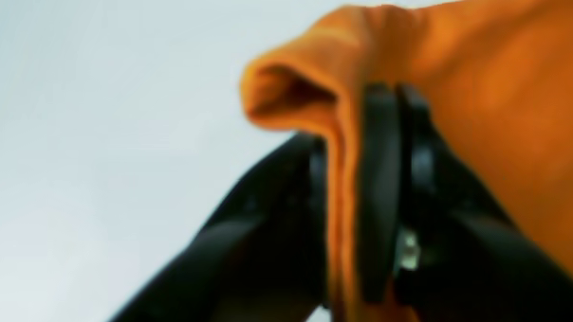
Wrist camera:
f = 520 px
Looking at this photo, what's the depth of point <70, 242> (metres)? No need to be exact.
Looks like 0.21 metres.
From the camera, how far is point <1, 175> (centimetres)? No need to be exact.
Looks like 22 centimetres.
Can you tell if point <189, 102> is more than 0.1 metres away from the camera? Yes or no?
yes
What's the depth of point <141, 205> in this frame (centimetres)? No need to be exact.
Estimated at 21 centimetres.
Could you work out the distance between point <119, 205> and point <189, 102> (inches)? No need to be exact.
approx 2 inches
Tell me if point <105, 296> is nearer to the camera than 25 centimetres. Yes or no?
yes
